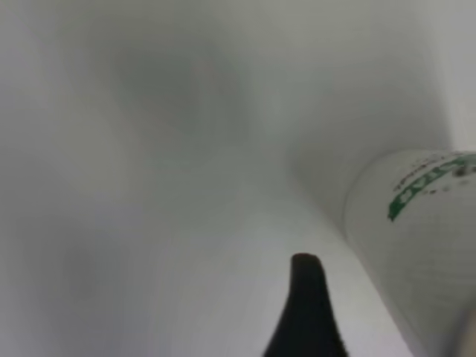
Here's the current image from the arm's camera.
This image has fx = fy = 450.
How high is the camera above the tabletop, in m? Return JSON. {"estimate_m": 0.225}
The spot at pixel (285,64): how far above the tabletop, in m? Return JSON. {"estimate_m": 0.000}
